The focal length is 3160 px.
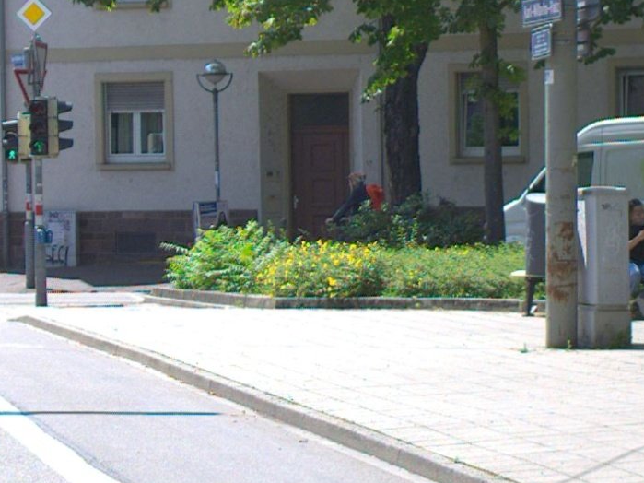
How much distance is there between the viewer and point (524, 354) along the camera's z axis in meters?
26.0

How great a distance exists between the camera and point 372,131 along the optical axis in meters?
58.7

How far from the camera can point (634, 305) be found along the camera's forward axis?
26.7m

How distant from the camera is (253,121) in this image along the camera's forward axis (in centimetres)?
5861

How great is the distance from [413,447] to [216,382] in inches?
291

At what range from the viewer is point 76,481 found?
16860 millimetres

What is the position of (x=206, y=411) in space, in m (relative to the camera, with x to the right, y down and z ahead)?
(-0.81, 1.19, 22.20)

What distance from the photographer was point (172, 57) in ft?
193

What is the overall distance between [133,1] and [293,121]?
382cm

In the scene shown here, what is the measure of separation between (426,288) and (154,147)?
2444cm

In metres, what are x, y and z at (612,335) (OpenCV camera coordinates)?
(2.46, 0.79, 26.94)

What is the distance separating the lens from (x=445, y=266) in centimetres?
3525

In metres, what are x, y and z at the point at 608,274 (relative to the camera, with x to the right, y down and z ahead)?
(2.43, 0.27, 26.98)

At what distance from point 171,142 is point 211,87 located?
137 centimetres

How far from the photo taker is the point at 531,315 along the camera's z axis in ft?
103

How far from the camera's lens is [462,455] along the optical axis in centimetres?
1759
